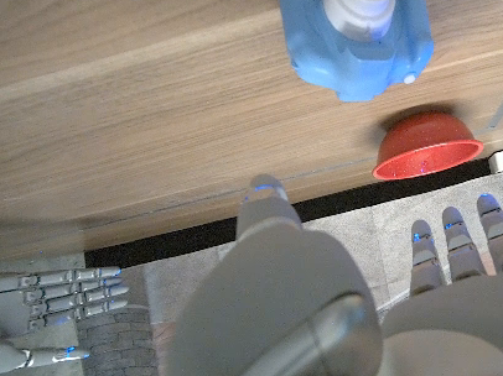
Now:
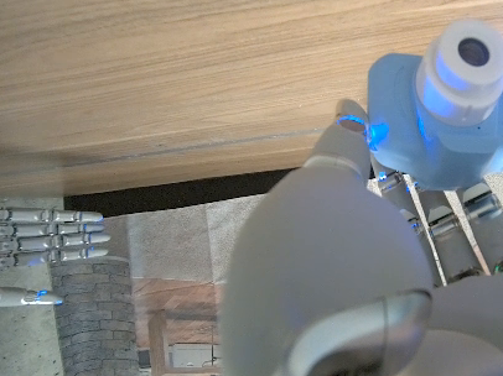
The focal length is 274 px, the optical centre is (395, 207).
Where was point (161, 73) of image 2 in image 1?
[173, 150]
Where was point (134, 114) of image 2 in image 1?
[150, 182]
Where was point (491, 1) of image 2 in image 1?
[454, 63]
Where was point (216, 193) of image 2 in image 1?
[231, 233]
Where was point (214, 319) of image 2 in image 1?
hidden
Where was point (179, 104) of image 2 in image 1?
[189, 169]
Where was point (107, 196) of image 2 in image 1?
[125, 247]
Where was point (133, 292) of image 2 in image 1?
[153, 338]
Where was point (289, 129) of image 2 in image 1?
[289, 174]
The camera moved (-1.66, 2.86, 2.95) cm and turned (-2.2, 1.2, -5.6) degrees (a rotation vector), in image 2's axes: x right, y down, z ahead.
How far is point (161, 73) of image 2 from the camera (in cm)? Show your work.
In image 1: (173, 150)
Lens distortion: small, but non-square pixels can throw off triangulation
Depth by eye ≈ 28.4 cm
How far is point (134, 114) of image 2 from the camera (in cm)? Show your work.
In image 1: (150, 182)
Lens distortion: small, but non-square pixels can throw off triangulation
Depth by eye ≈ 36.4 cm
